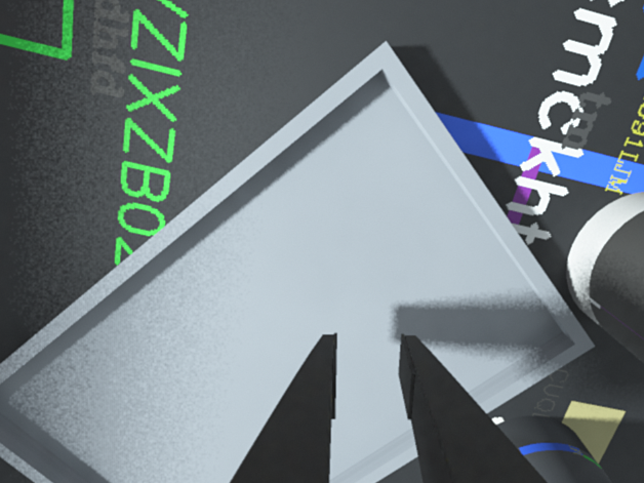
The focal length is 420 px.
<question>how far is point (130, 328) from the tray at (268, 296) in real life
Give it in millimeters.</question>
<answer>53 millimeters</answer>
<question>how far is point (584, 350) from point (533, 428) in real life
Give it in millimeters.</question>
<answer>41 millimeters</answer>
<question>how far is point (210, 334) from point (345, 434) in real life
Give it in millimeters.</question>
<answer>69 millimeters</answer>
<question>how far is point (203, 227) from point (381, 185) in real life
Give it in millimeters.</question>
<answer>63 millimeters</answer>
